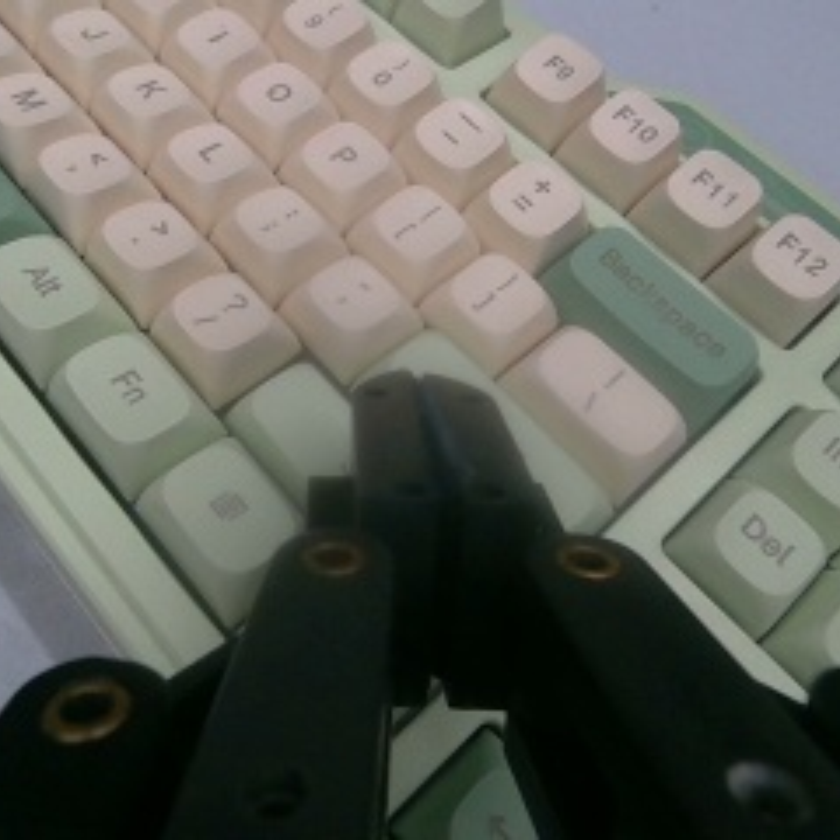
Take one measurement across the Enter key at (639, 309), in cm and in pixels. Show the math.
Actual size ~ 3.5 cm
Edges: (575, 250), (735, 397)
Size in pixels = sqrt((735 - 575)**2 + (397 - 250)**2) = 217 px
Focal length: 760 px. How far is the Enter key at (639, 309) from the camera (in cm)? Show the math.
Distance from the camera = focal length * actual size / size in pixels = 760 * 3.5 / 217 = 12.3 cm
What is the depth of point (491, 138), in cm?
13.7
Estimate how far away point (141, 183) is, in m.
0.129
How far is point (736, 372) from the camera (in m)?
0.120
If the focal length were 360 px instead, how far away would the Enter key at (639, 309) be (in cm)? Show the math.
Distance from the camera = focal length * actual size / size in pixels = 360 * 3.5 / 217 = 5.8 cm
